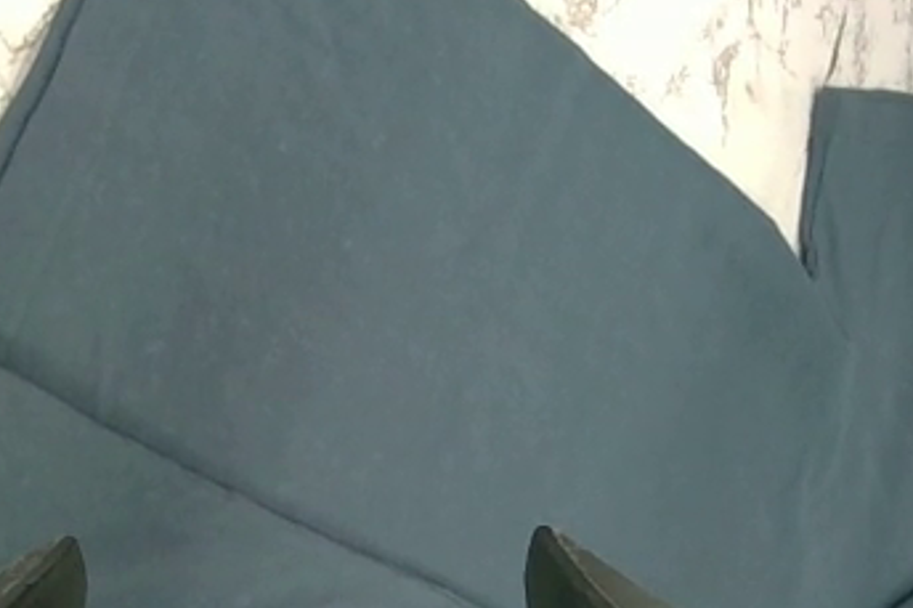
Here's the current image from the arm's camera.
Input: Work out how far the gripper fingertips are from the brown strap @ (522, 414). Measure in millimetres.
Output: This image doesn't seem to have a brown strap in it.
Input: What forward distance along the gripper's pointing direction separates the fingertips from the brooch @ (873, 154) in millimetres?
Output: I can't tell, because I don't see any brooch.
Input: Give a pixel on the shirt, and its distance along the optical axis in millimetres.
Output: (457, 317), 411 millimeters
